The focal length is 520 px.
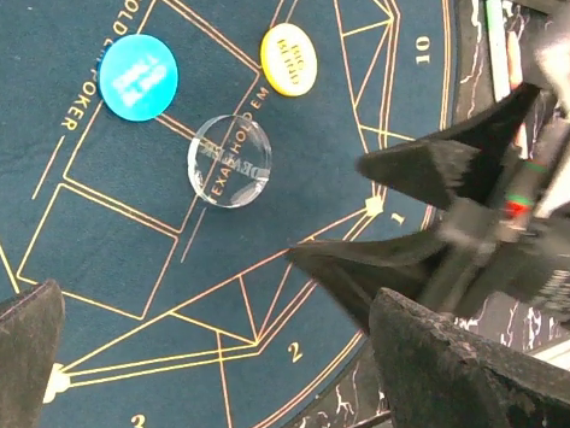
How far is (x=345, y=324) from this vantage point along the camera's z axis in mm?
462

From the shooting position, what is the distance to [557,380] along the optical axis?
8.5cm

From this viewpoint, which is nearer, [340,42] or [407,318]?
[407,318]

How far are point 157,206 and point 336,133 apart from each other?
0.535 feet

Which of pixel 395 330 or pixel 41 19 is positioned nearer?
pixel 395 330

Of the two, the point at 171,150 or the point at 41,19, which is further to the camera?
the point at 171,150

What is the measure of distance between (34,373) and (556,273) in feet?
0.699

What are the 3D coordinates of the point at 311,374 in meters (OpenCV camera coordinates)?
(0.022, 0.136, 0.445)

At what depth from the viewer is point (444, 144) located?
311mm

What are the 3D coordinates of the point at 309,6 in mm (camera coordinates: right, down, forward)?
(17, -152, 388)

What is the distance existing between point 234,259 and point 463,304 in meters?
0.170

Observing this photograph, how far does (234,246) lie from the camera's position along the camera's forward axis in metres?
0.375

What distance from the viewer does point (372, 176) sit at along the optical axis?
0.350 metres

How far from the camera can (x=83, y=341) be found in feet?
1.019

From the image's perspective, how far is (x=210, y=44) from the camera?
1.100ft

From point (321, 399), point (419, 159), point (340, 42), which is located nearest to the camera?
point (419, 159)

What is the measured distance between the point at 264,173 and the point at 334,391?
22.0cm

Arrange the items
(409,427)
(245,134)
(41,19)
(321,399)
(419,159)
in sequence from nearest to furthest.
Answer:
(409,427) < (41,19) < (419,159) < (245,134) < (321,399)

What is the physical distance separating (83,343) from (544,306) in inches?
9.94

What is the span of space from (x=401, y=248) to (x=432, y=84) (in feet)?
0.967

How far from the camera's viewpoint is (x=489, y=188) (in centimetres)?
31.4

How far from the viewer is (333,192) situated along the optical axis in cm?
42.8

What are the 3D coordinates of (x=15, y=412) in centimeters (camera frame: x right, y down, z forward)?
(-6.1, 4.5, 10.9)
